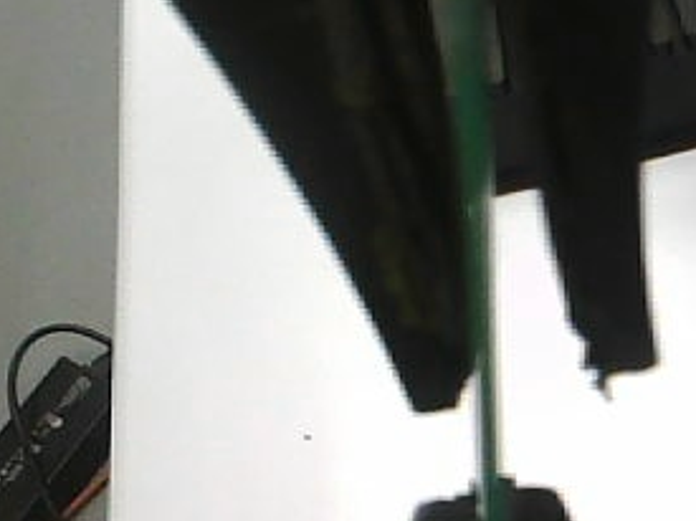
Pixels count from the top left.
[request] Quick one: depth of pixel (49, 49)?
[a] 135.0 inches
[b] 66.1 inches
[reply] [b]
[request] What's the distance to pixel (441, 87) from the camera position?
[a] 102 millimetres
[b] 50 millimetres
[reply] [a]
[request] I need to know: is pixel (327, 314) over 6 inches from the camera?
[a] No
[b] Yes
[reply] [b]
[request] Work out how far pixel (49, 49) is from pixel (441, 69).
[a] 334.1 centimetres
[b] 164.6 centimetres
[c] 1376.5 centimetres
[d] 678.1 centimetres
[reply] [b]
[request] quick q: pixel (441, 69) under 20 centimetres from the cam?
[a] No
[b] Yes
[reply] [b]
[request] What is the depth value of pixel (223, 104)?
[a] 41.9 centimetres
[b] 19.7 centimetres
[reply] [a]
